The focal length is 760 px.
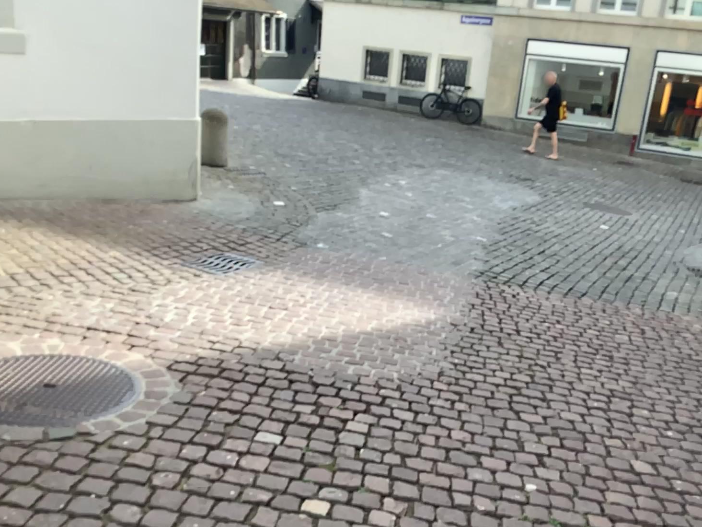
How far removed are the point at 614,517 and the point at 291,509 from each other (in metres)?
1.15

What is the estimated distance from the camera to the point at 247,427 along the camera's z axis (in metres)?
3.03

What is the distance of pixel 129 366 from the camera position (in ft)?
11.4

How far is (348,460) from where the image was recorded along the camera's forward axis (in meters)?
2.86

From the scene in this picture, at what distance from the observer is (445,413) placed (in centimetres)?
343

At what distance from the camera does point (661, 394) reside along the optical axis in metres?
4.02

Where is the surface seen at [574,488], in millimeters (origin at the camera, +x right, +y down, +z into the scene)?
(849, 853, 2838)

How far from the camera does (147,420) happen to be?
300cm

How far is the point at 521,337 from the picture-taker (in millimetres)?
4732

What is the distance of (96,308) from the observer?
423cm

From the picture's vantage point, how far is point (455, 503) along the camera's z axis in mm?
2638

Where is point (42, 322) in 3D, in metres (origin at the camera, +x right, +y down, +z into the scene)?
(-1.56, 0.30, 3.92)

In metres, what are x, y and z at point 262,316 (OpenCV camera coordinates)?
(-0.51, 0.30, 4.42)

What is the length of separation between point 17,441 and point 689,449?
278cm

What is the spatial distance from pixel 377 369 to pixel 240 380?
2.42 ft
